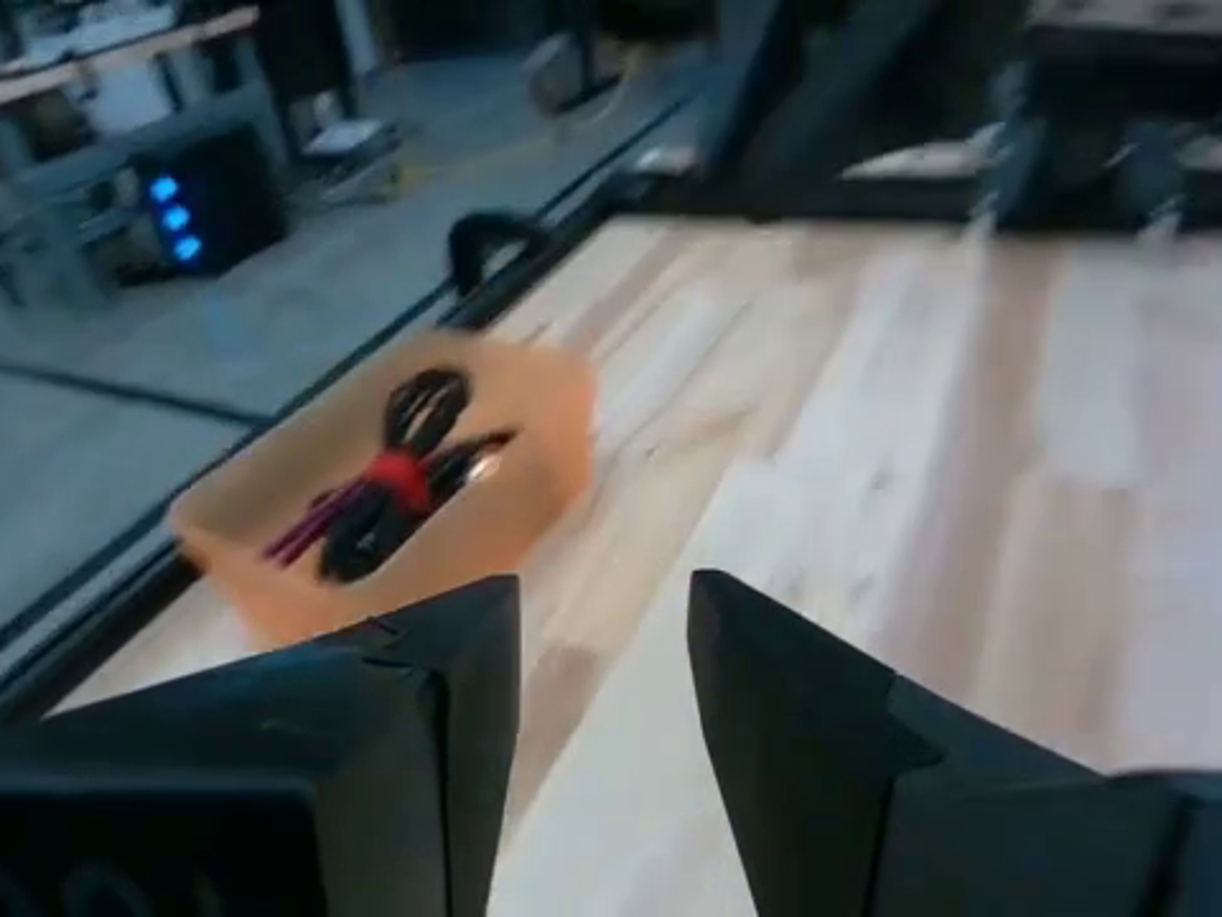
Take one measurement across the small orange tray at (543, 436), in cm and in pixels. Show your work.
True span ≈ 21.4 cm
Edges: (234, 612), (587, 362)
Span in pixels = √((587 - 234)² + (612 - 362)²) = 433 px
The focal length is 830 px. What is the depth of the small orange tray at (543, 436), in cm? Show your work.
Depth = focal length × true span / span in pixels = 830 × 21.4 / 433 = 41.0 cm
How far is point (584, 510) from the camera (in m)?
0.428
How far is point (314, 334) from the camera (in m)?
2.859
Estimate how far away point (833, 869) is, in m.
0.066
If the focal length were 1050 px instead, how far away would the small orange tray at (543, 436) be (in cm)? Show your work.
Depth = focal length × true span / span in pixels = 1050 × 21.4 / 433 = 51.9 cm
